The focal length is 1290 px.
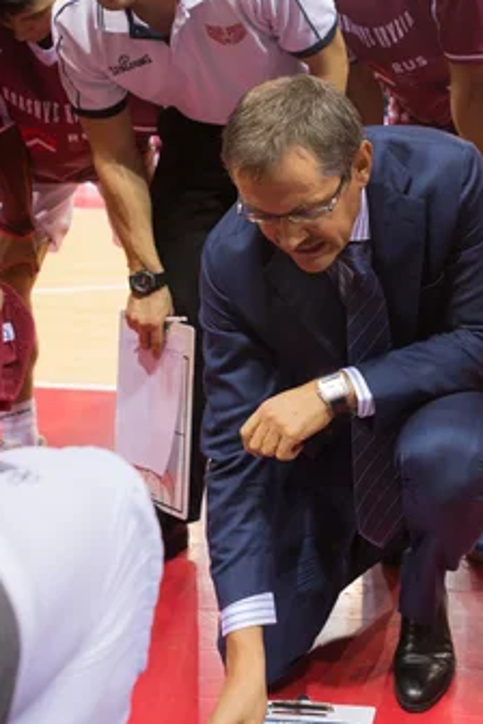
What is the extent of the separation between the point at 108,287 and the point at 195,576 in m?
3.46

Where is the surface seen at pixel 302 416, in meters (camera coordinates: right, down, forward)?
(0.10, 0.09, 2.01)

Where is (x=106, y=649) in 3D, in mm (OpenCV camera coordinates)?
(-108, 231, 1051)

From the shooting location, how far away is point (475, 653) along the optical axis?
2414 millimetres

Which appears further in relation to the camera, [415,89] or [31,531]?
[415,89]

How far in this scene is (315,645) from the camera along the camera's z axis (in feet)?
8.10

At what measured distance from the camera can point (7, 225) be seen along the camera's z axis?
338cm

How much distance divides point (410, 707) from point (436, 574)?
229 mm

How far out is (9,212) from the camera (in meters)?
3.35

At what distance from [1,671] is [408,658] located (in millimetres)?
1438

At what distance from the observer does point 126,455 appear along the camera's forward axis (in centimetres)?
276

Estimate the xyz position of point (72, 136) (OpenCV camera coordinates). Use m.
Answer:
(-0.41, -0.55, 3.12)

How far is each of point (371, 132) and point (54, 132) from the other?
1.13m

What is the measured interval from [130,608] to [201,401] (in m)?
1.75

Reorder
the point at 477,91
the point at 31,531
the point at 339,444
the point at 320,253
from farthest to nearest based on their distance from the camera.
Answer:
1. the point at 477,91
2. the point at 339,444
3. the point at 320,253
4. the point at 31,531

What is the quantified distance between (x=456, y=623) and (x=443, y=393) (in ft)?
1.97

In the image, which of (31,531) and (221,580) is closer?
(31,531)

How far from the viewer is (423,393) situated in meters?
2.13

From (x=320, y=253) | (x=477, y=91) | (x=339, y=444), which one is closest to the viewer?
(x=320, y=253)

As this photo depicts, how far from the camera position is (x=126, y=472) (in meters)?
1.15

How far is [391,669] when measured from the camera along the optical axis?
2365 mm

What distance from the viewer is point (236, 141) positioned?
190cm

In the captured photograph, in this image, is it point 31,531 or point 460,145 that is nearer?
point 31,531
